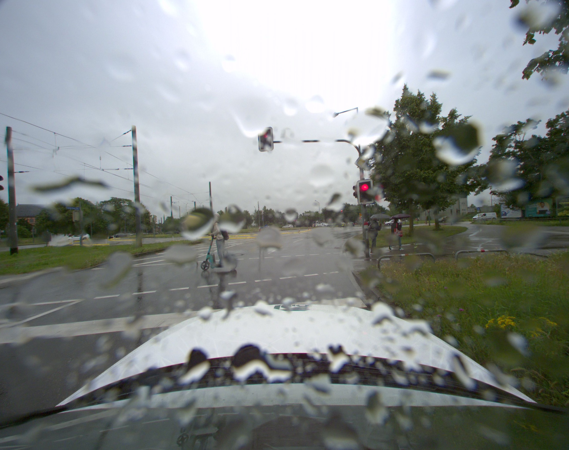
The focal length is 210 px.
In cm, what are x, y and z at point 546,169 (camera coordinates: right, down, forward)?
(3765, -782, 3102)

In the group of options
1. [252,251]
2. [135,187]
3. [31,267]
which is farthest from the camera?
[252,251]

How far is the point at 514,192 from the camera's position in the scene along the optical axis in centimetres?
3408

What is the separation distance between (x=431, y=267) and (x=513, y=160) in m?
45.6

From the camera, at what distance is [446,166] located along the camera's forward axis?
14876mm

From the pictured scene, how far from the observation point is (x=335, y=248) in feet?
41.0

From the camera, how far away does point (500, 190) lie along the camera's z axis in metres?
35.7

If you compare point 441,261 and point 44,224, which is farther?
point 44,224

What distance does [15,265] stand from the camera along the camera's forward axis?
30.7ft

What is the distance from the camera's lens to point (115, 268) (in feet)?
26.0

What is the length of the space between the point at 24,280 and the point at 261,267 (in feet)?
22.7

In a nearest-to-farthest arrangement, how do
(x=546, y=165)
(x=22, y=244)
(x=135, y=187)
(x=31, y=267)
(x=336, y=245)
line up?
(x=31, y=267), (x=336, y=245), (x=135, y=187), (x=546, y=165), (x=22, y=244)

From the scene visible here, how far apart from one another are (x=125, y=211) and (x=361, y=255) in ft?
279

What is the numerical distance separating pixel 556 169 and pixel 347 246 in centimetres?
4291

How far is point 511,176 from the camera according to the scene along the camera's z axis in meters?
34.4

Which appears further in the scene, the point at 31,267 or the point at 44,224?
the point at 44,224

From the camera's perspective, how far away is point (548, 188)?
30056 mm

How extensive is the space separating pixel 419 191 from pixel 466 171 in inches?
337

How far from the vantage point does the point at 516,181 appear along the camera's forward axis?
113ft

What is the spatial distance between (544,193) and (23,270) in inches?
2219

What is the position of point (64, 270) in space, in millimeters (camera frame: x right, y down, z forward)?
(-8134, 1686, 7727)

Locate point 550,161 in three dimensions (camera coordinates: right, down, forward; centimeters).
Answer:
(3819, -895, 3108)

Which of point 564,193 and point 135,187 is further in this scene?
point 564,193
